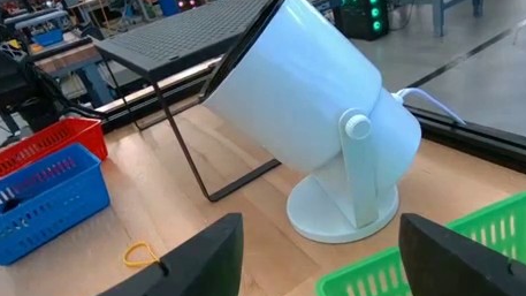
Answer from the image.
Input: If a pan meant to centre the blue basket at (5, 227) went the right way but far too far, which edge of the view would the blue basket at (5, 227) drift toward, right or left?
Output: right
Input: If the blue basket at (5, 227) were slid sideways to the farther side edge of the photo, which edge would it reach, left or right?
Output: right
